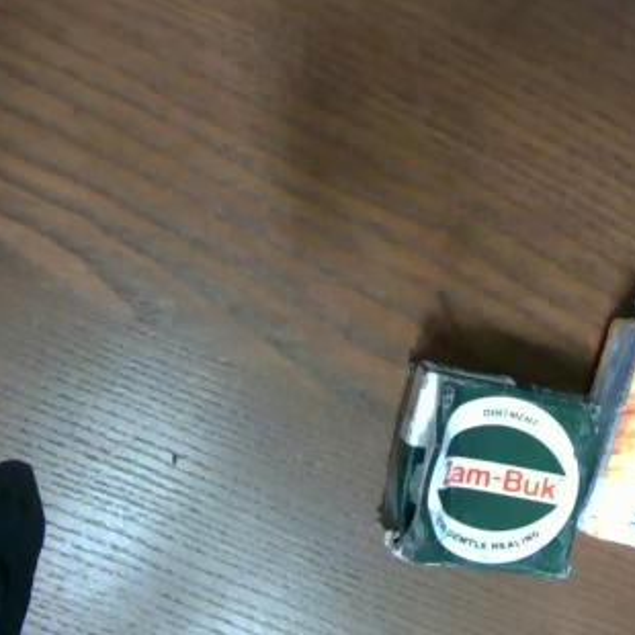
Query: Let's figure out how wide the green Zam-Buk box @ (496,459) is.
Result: Best guess: 6.6 cm.
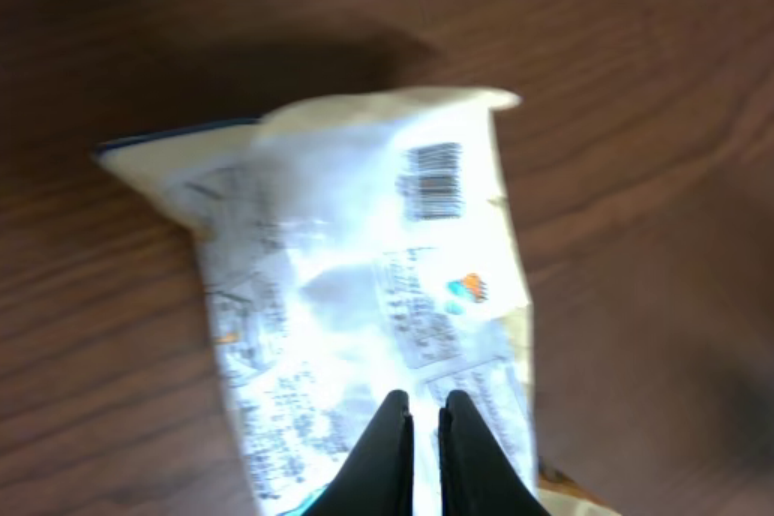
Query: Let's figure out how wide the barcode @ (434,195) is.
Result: Best guess: 1.7 cm.
